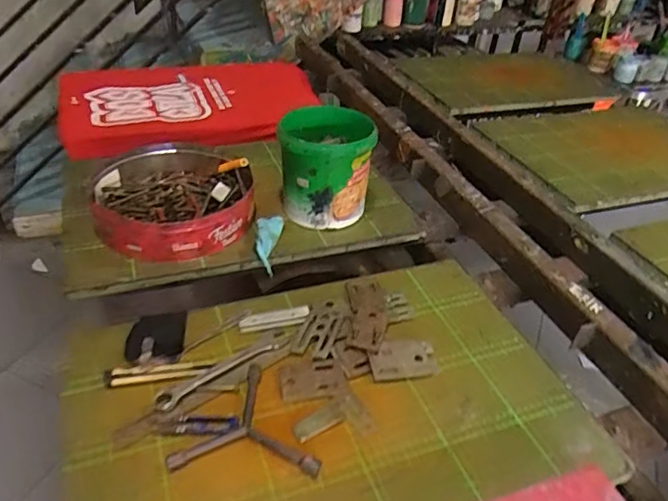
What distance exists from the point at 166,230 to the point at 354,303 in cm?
29.7

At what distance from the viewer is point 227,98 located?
1363 millimetres

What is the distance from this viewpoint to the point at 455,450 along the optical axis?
61.9 cm

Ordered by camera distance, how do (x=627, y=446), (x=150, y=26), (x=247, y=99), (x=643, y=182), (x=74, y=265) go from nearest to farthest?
(x=627, y=446) → (x=74, y=265) → (x=643, y=182) → (x=247, y=99) → (x=150, y=26)

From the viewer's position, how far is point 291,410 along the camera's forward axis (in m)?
0.641

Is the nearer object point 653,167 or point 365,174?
point 365,174

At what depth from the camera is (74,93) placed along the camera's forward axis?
1231 mm

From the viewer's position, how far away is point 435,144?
1.260 meters

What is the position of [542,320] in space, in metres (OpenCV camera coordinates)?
(0.801, 0.268, 2.081)

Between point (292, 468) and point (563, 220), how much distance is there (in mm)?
641

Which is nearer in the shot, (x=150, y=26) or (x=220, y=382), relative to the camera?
(x=220, y=382)

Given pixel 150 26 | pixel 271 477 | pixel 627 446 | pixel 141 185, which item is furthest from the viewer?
pixel 150 26

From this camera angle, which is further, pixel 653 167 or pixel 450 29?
pixel 450 29

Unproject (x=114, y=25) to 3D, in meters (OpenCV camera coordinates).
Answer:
(-0.833, -0.854, 2.052)

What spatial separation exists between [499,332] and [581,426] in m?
0.166

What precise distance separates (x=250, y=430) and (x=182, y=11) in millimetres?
2084

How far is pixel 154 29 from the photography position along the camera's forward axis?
83.00 inches

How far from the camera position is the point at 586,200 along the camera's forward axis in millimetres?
1104

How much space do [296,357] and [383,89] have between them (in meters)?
0.896

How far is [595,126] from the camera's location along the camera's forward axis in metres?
1.409

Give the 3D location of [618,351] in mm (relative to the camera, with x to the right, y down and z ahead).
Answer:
(374, 134, 712)

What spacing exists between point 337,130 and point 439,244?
0.951ft

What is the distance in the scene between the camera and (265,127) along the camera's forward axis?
4.046 feet
